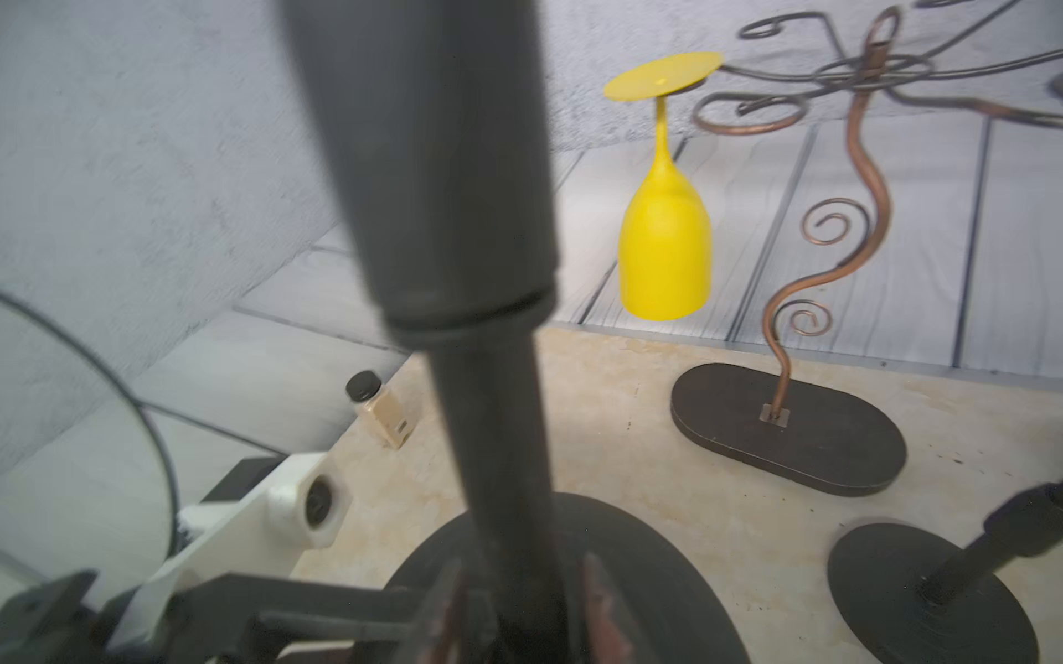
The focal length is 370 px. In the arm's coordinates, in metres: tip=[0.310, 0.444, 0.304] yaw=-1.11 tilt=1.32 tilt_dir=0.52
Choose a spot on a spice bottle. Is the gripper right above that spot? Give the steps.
Spice bottle: at (378, 406)
Where the gripper would land: (527, 566)
Gap right in the picture: about -0.248 m
Gap up in the picture: about 0.276 m
Picture right, in the arm's axes = (cos(yaw), sin(yaw)) = (cos(-1.11), sin(-1.11)) = (0.445, -0.896)
Picture up, in the arm's axes = (-sin(yaw), cos(yaw)) = (0.896, 0.445)
Move = gap right * picture right + gap up * picture up = -0.248 * (0.445, -0.896) + 0.276 * (0.896, 0.445) = (0.137, 0.345) m
Goal = tip + move = (0.310, 0.444) + (0.137, 0.345) = (0.447, 0.789) m
Distance to move = sqrt(0.137^2 + 0.345^2) = 0.371 m
Lined up (within 0.02 m)? 0.371 >= 0.02, so no
